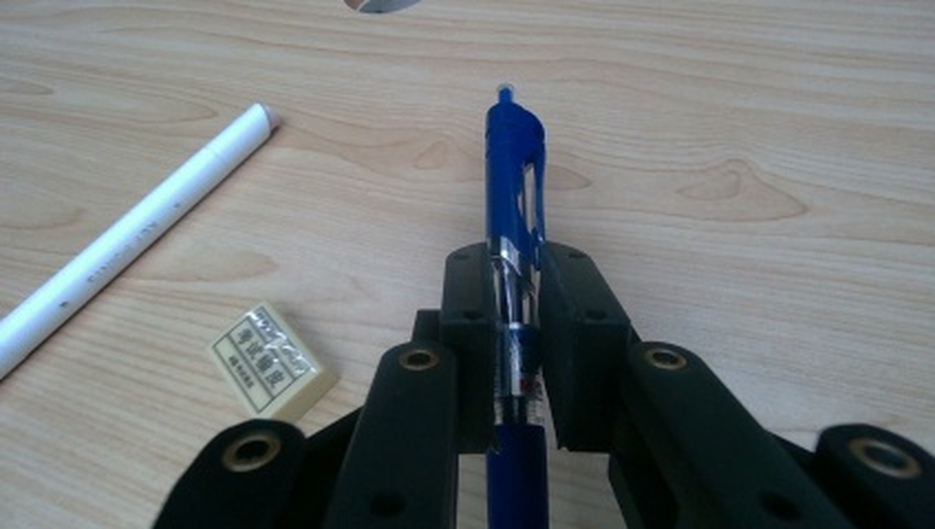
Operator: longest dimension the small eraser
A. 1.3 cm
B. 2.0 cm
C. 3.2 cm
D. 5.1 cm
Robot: C
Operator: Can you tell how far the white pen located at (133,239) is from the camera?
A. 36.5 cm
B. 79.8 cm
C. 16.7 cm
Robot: C
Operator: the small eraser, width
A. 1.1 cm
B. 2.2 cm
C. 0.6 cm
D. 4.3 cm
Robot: B
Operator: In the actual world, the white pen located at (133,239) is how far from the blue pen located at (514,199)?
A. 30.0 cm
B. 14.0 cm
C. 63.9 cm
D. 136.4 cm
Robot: B
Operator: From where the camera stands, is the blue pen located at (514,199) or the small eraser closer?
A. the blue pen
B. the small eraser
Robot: A
